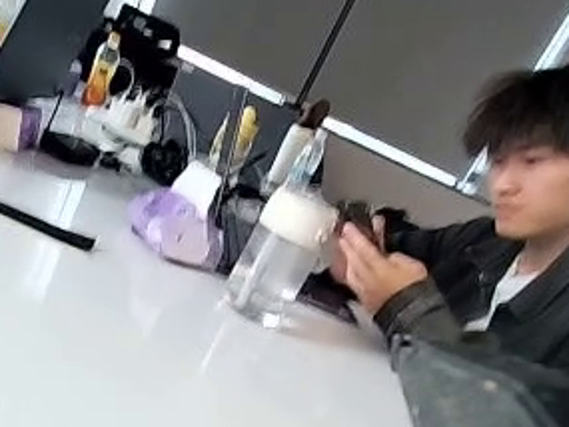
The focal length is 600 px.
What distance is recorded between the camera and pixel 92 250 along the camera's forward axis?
2.151 ft

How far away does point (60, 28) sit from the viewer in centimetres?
88.0

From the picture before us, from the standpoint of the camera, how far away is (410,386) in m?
0.094

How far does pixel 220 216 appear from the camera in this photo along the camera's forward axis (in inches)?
30.62

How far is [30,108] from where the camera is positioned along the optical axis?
892 mm

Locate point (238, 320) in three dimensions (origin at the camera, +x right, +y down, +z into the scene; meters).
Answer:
(-0.051, 0.120, 0.674)

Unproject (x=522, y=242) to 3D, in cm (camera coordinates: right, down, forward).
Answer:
(34.7, 4.8, 96.0)

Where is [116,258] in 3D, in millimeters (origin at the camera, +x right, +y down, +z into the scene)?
(-189, 49, 670)

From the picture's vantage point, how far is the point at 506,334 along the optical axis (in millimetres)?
838

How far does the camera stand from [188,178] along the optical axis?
0.797m

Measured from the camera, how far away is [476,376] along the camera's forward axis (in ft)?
0.254

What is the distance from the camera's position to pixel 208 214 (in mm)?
750
